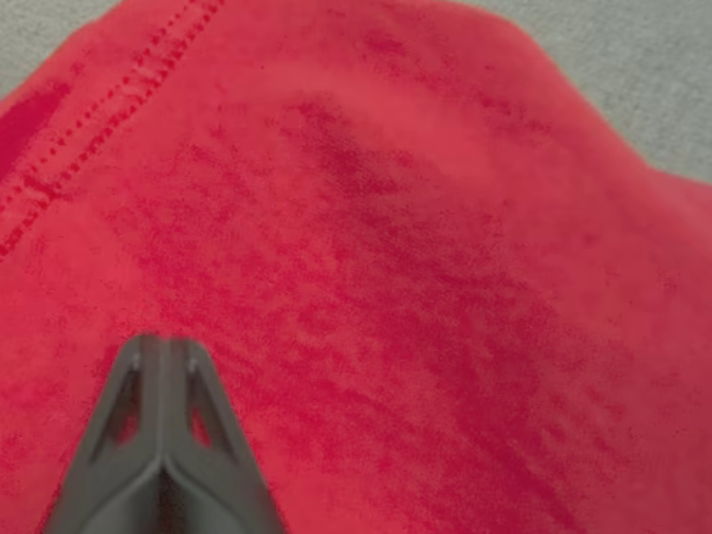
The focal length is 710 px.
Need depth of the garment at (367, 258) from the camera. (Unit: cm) 11.4 cm
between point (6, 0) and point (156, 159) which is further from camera point (6, 0)
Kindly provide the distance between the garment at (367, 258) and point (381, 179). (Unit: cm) 1.2 cm
